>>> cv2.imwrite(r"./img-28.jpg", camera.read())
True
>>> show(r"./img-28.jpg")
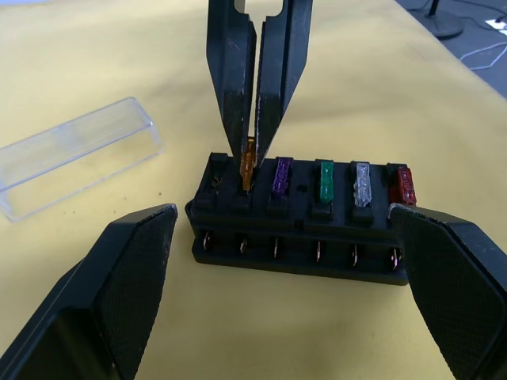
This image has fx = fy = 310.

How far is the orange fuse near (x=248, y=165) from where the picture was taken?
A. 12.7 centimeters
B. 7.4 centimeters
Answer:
A.
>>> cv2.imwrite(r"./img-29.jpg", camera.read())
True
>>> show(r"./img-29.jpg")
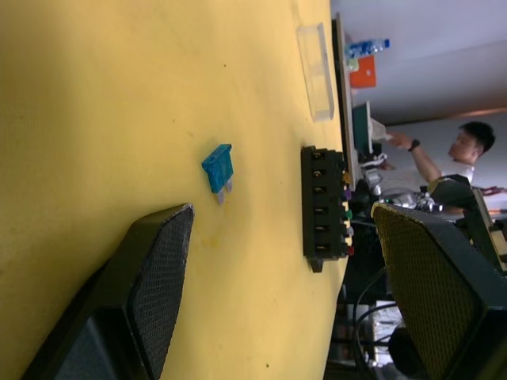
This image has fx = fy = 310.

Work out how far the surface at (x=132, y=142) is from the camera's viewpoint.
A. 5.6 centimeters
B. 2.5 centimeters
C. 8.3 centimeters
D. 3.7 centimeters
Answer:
C.
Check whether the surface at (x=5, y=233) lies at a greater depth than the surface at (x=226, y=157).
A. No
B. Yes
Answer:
A.
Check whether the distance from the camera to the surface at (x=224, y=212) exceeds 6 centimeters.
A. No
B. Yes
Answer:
B.
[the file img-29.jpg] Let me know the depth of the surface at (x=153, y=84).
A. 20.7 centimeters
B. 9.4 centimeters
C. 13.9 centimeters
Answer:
B.
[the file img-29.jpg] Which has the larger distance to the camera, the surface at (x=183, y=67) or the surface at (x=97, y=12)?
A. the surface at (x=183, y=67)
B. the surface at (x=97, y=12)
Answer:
A.
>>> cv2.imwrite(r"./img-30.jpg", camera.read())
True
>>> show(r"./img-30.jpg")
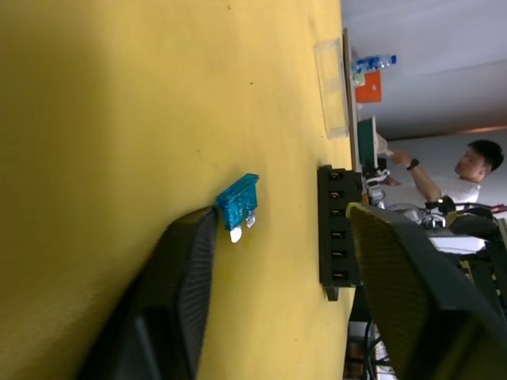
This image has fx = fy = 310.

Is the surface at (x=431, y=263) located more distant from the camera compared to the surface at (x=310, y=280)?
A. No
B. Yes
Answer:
A.
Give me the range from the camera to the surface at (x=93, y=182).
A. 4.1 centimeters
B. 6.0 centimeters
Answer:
B.
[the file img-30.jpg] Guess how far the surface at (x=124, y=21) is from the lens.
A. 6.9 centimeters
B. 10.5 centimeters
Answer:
A.
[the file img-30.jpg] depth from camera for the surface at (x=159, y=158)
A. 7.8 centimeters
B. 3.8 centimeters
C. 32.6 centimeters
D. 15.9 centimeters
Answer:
A.
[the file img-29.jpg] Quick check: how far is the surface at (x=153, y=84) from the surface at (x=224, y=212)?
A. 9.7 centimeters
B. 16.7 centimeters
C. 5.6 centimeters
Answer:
C.
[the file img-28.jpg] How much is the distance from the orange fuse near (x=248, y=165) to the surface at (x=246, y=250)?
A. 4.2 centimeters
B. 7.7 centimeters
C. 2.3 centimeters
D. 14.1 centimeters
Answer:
A.
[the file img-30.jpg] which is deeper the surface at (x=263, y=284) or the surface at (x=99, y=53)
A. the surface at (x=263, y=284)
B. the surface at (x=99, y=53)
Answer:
A.
